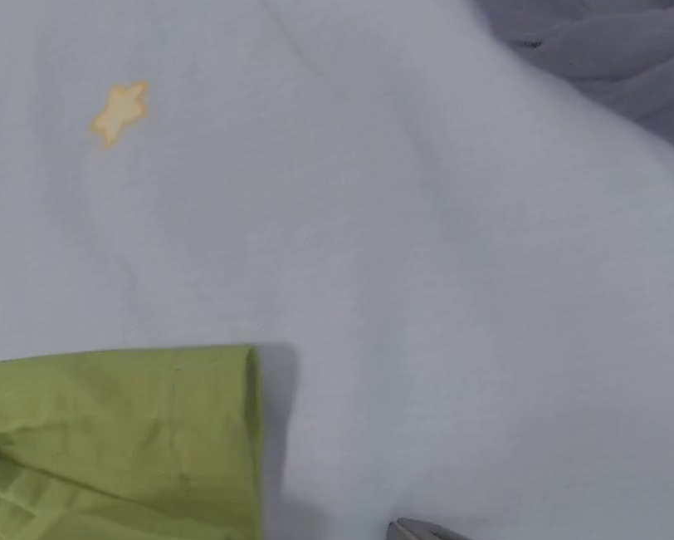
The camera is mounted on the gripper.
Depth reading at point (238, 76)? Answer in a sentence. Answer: The estimated depth of point (238, 76) from the camera is 15.7 cm.
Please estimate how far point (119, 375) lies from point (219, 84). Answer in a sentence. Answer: The straight-line distance between point (119, 375) and point (219, 84) is 11.5 cm.
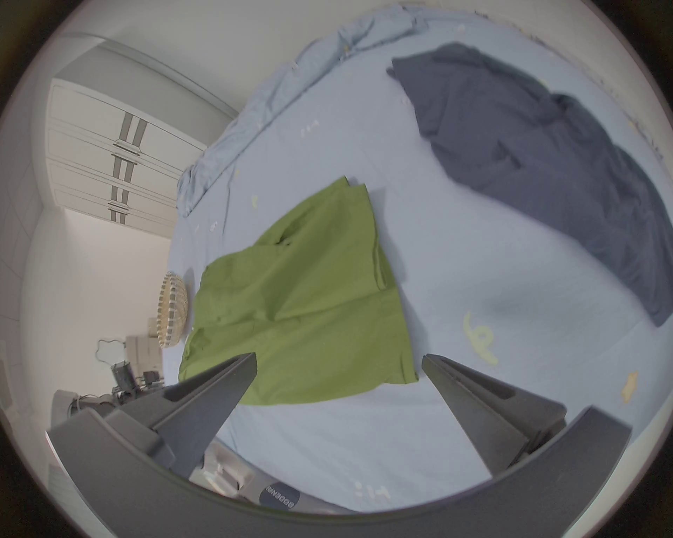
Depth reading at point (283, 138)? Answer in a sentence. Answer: The estimated depth of point (283, 138) from the camera is 38.2 cm.
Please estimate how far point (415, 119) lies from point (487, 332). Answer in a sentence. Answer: The straight-line distance between point (415, 119) and point (487, 332) is 28.4 cm.
